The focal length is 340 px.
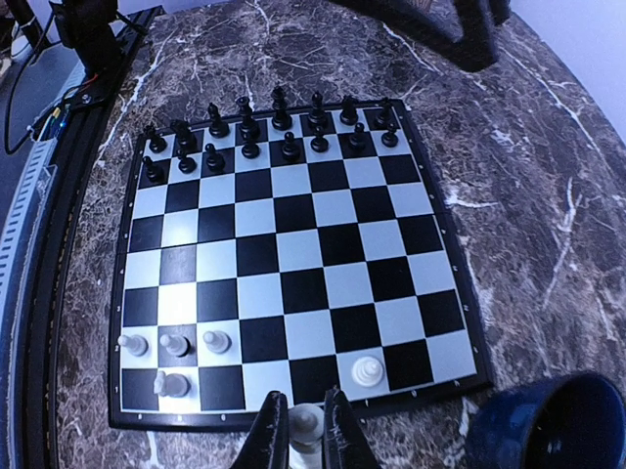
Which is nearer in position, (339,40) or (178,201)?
(178,201)

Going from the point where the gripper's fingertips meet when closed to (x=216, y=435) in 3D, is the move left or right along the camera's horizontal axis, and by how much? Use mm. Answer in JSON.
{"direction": "left", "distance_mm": 62}

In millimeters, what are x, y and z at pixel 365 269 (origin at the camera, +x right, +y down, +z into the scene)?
(44, 24, 239)

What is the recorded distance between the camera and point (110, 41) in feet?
1.22

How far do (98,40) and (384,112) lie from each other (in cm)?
40.2

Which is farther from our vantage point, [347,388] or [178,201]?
[178,201]

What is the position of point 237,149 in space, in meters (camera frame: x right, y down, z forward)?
(-0.061, -0.079, 0.297)

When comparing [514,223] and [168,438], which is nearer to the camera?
[168,438]

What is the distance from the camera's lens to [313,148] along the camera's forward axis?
0.29 m

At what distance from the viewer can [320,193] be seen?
0.887ft

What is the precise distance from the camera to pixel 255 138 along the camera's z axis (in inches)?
11.86

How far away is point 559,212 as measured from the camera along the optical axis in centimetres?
27.2

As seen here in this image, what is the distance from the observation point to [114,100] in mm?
377

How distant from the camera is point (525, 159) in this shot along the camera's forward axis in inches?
11.89

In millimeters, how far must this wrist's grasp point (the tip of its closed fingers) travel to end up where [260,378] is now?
124

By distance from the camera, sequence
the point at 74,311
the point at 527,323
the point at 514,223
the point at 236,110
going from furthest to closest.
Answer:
1. the point at 236,110
2. the point at 514,223
3. the point at 74,311
4. the point at 527,323

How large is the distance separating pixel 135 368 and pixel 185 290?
0.07 m

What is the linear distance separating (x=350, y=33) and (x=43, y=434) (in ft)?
1.93

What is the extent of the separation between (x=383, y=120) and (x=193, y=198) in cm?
18.7

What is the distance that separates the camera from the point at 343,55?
38.8cm

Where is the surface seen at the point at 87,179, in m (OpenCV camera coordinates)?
(-0.240, -0.062, 0.315)

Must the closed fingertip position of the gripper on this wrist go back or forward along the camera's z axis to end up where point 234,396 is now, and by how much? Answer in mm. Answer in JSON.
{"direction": "forward", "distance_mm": 108}

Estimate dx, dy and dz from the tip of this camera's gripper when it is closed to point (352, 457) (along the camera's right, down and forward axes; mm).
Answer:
(10, -5, -34)

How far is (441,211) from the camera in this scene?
0.26m

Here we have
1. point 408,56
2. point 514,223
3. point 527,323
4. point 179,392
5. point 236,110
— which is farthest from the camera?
point 408,56

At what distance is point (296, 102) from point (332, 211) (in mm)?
155

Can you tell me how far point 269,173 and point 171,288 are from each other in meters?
0.12
